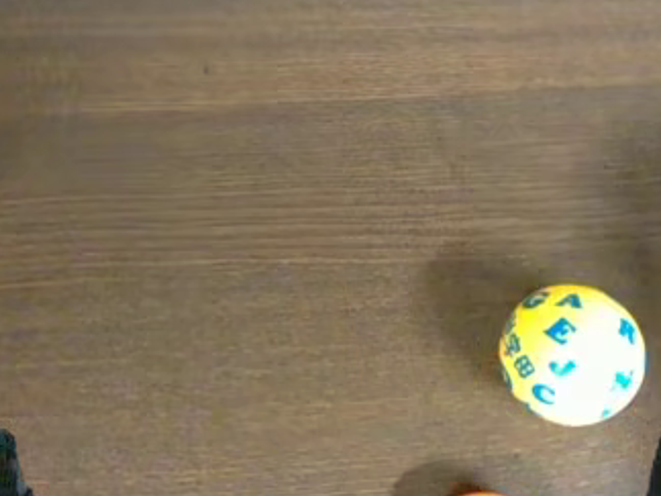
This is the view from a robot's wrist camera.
camera-to-spot at pixel (511, 221) distance	14.8 in
camera-to-spot at pixel (574, 45) distance	16.2 in
camera-to-spot at pixel (533, 72) distance	16.0 in
